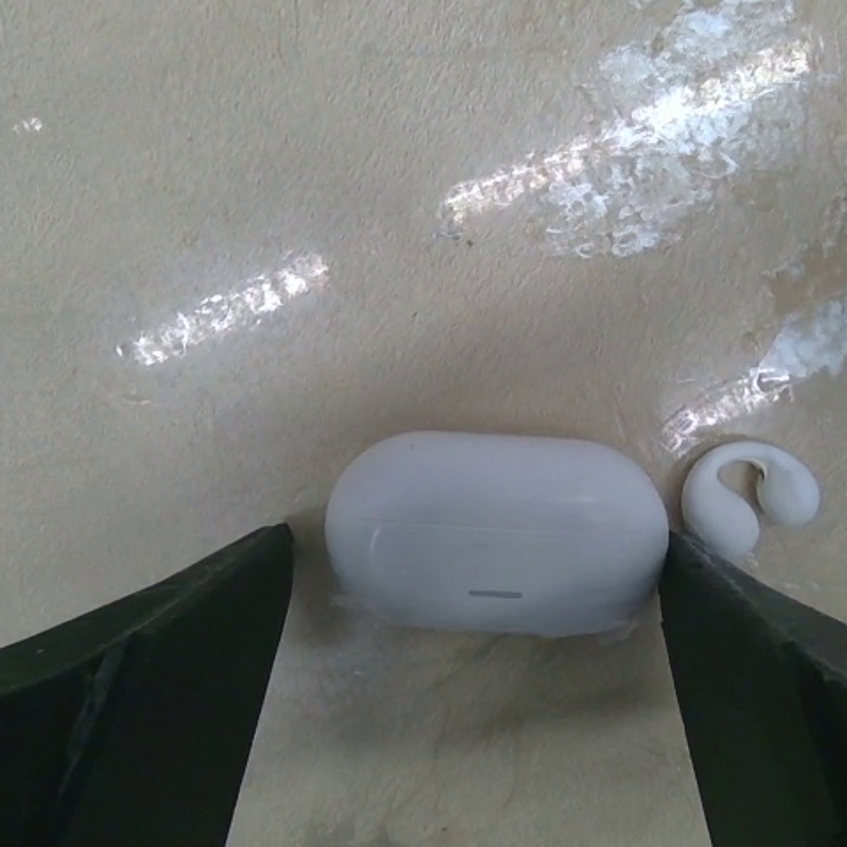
The overall length of the white charging case works out to 7 centimeters.
The span of the white charging case from edge to edge is 4 centimeters.
The white earbud has a depth from the camera of 14 centimeters.
The depth of the white charging case is 13 centimeters.
